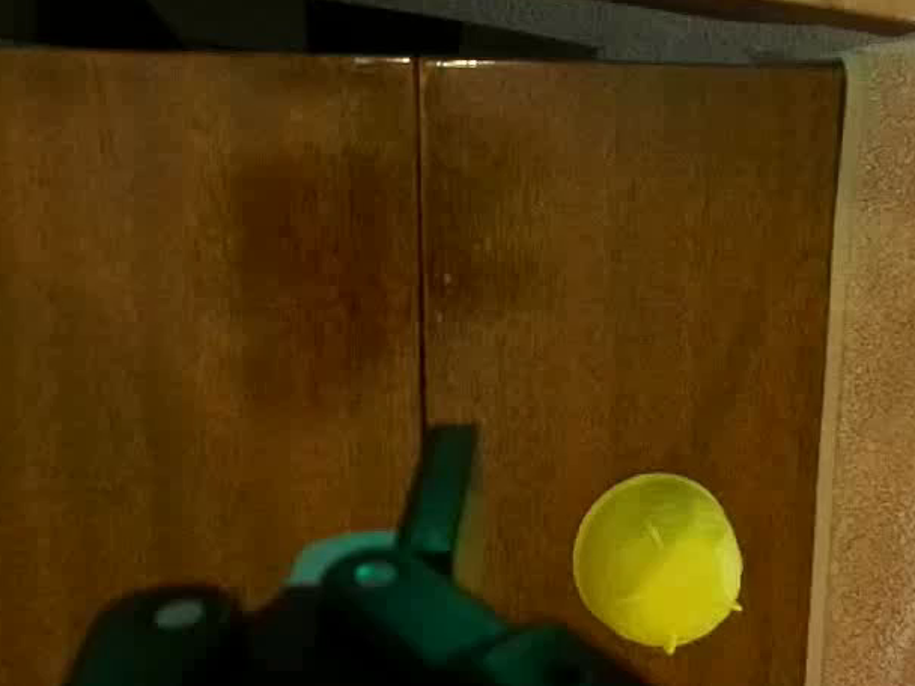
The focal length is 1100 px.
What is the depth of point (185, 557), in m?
0.37
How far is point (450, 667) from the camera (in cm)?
9.3
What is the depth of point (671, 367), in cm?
39.2
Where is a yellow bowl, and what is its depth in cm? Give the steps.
Position in the image: (658, 561)
Edges: (617, 485), (697, 640)
Span in the image = sqrt((697 - 617)^2 + (640 - 485)^2) = 174 px
True span: about 5.9 cm
Depth = focal length * true span / span in the image = 1100 * 5.9 / 174 = 37.3 cm
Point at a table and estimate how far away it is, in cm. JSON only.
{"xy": [56, 294], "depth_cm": 35.3}
